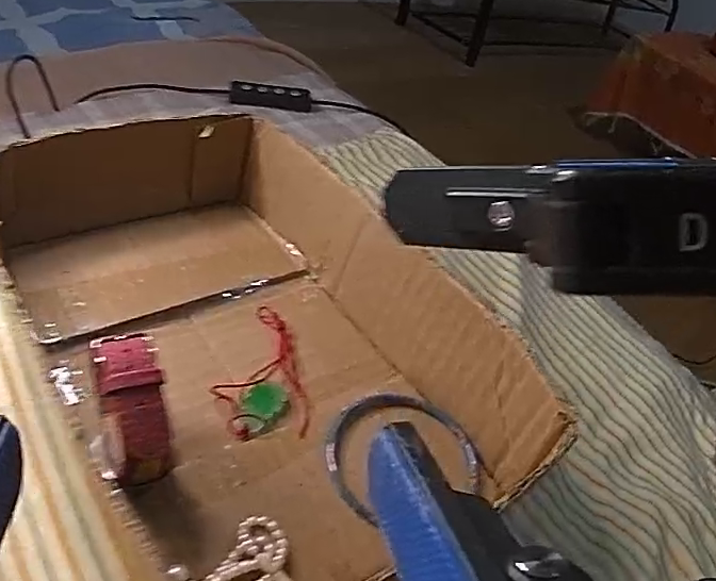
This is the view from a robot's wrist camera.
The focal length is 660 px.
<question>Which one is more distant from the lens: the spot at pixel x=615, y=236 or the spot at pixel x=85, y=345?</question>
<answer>The spot at pixel x=85, y=345 is further.</answer>
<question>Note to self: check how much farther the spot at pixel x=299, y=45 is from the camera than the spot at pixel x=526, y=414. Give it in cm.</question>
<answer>Roughly 141.4 centimetres farther from the camera.</answer>
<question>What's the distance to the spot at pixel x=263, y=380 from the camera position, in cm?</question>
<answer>About 30.2 centimetres.</answer>
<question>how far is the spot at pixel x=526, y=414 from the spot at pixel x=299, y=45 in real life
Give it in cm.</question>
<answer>159.8 centimetres</answer>
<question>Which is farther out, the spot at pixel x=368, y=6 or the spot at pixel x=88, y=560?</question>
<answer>the spot at pixel x=368, y=6</answer>
